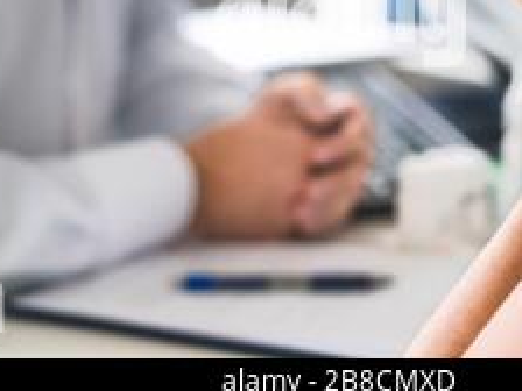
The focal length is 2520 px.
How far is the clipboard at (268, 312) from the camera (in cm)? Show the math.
Edge pixels: (11, 300), (443, 297)
Physical span parallel to the image plane ≈ 28.8 cm
Apparent span = √((443 - 11)² + (300 - 297)²) = 432 px
Distance = focal length · physical span / apparent span = 2520 · 28.8 / 432 = 168.0 cm
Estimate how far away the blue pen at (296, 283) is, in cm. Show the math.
Edge pixels: (178, 282), (391, 282)
Physical span parallel to the image plane ≈ 14.5 cm
Apparent span = 391 - 178 = 213 px
Distance = focal length · physical span / apparent span = 2520 · 14.5 / 213 = 171.5 cm
